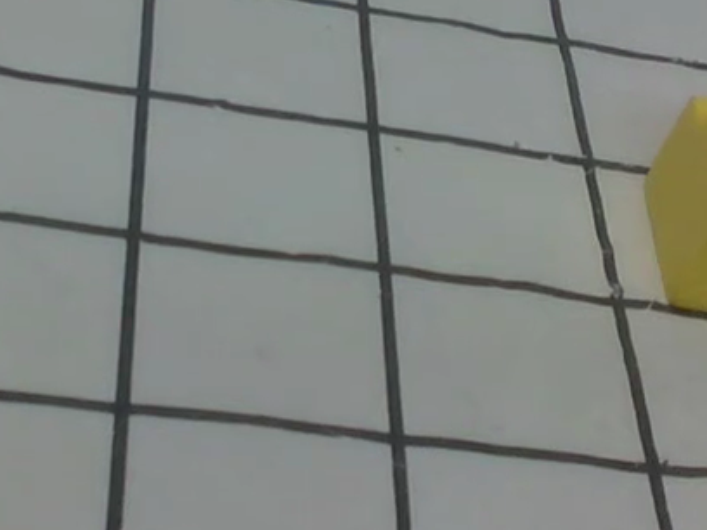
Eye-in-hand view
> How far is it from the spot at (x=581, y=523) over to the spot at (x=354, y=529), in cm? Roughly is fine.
4 centimeters
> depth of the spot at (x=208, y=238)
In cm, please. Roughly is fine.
29 centimeters
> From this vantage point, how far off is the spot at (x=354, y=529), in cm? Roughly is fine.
26 centimeters
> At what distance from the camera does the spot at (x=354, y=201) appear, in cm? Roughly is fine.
31 centimeters
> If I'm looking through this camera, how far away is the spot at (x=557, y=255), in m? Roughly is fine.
0.32 meters
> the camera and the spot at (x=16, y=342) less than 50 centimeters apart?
yes
